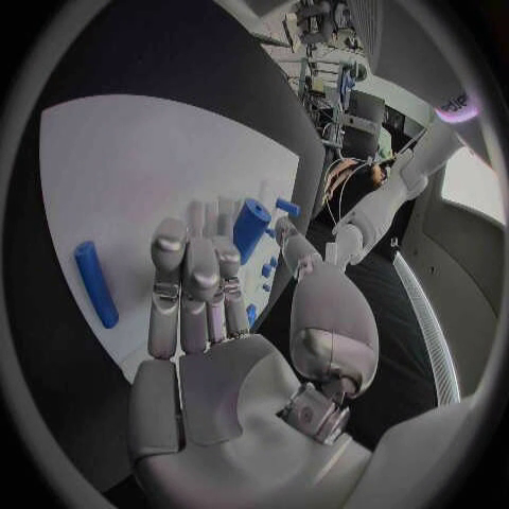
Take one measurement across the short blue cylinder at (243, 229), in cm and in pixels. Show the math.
Actual size: about 3.1 cm
Endpoints: (234, 225), (260, 237)
Size in the image = sqrt((260 - 234)^2 + (237 - 225)^2) = 29 px
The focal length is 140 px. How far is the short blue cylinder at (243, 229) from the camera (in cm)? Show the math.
Distance = focal length * actual size / size in the image = 140 * 3.1 / 29 = 15.0 cm
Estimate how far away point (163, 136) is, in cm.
7.9
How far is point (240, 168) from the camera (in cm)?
15.6
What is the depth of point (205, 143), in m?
0.110
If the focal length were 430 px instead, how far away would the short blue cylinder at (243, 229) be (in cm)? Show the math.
Distance = focal length * actual size / size in the image = 430 * 3.1 / 29 = 46.0 cm
